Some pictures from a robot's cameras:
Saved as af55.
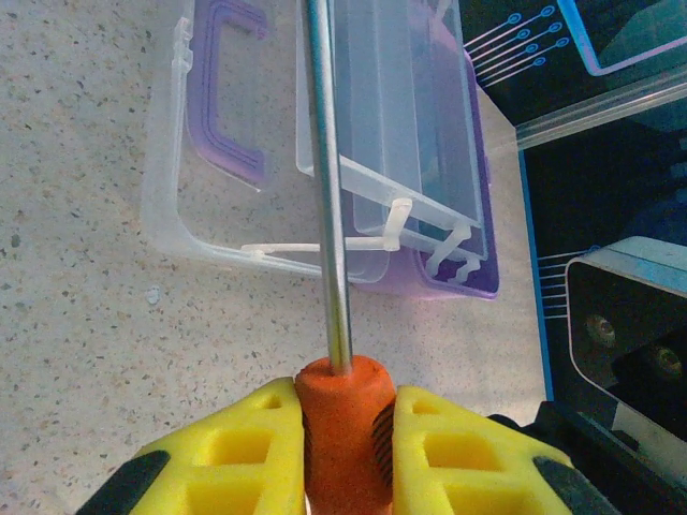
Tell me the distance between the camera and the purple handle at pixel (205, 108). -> 26 cm
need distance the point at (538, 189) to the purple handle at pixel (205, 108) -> 72 cm
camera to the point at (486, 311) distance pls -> 54 cm
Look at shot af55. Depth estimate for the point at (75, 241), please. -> 19 cm
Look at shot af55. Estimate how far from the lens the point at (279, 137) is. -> 31 cm
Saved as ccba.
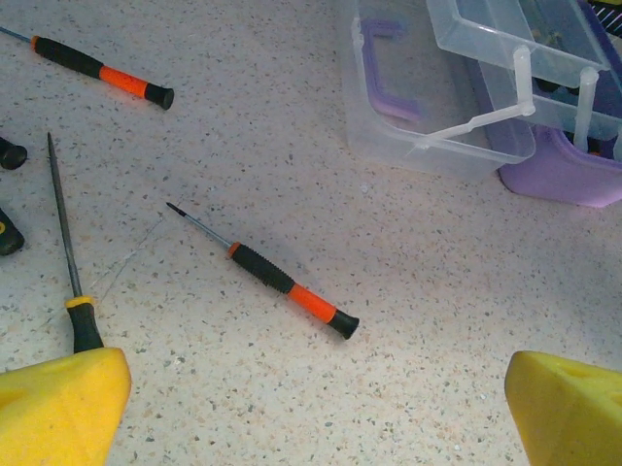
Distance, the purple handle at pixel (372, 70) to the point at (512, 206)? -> 19 cm
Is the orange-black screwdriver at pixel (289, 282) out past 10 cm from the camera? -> yes
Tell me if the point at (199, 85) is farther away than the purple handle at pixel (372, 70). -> no
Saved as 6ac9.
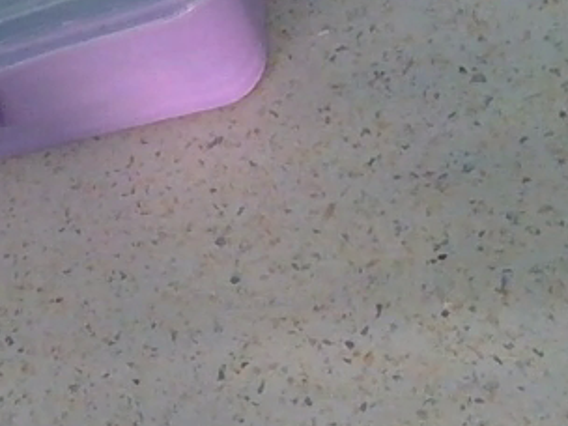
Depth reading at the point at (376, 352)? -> 25 cm
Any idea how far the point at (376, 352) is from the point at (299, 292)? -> 4 cm
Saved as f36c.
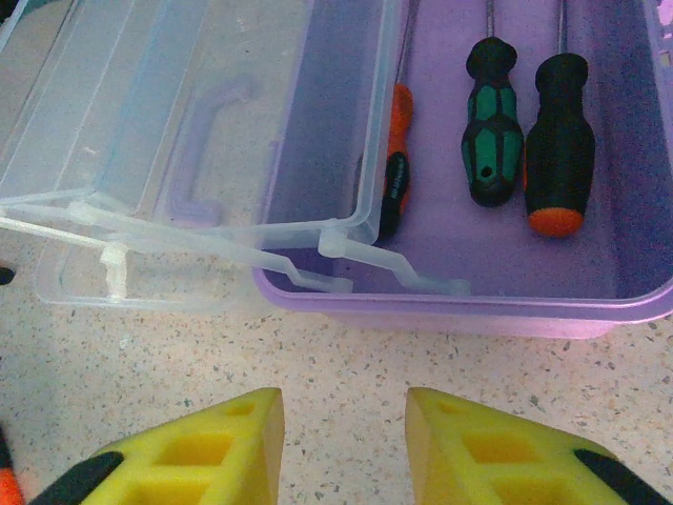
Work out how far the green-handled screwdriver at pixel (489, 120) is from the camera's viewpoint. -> 20 cm
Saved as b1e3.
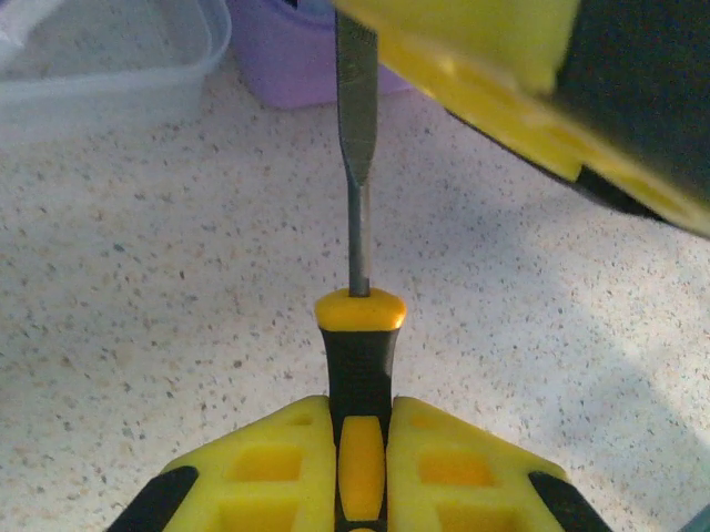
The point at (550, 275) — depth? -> 28 cm
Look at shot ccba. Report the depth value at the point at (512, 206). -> 36 cm
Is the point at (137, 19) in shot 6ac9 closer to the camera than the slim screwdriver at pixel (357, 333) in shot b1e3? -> no
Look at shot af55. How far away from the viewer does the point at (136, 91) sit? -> 23 cm
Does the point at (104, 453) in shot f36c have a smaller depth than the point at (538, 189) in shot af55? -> yes
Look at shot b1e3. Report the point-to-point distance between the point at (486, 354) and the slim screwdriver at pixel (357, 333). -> 19 cm
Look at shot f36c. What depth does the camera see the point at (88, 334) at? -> 30 cm
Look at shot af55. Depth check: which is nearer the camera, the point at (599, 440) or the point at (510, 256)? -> the point at (599, 440)
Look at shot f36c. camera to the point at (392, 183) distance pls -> 22 cm
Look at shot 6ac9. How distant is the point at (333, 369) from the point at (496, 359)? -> 5 cm
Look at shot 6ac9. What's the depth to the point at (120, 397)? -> 27 cm
